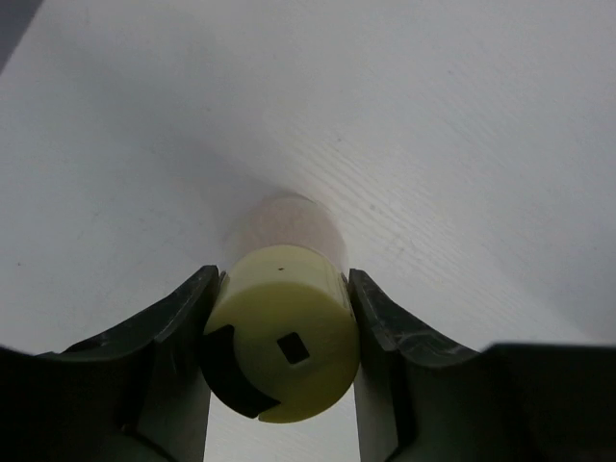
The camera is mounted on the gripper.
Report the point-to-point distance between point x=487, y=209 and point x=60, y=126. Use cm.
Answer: 23.6cm.
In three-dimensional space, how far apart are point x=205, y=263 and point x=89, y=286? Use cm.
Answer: 6.6cm.
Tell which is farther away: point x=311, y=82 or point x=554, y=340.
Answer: Point x=554, y=340.
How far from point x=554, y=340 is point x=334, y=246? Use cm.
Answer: 16.4cm.
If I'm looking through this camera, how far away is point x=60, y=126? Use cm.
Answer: 18.9cm.
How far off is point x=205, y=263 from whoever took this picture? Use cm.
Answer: 21.2cm.
